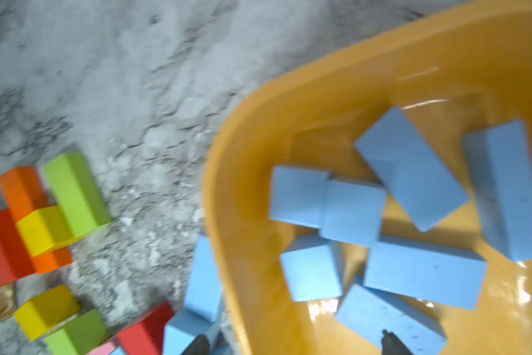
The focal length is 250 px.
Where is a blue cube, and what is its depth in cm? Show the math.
Location: (496, 150)
Opposite edges: (492, 127), (519, 260)
Size in the image = √((519 - 492)² + (260 - 127)²) = 136 px
Real size ≈ 6.0 cm
Depth = focal length × real size / size in the image = 250 × 6.0 / 136 = 11.0 cm
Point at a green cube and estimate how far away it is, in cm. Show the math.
Location: (84, 332)
Opposite edges: (68, 321), (86, 353)
Size in the image = √((86 - 68)² + (353 - 321)²) = 37 px
Real size ≈ 3.1 cm
Depth = focal length × real size / size in the image = 250 × 3.1 / 37 = 20.9 cm
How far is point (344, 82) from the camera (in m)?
0.101
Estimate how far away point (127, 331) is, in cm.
19.7
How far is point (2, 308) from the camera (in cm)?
26.4
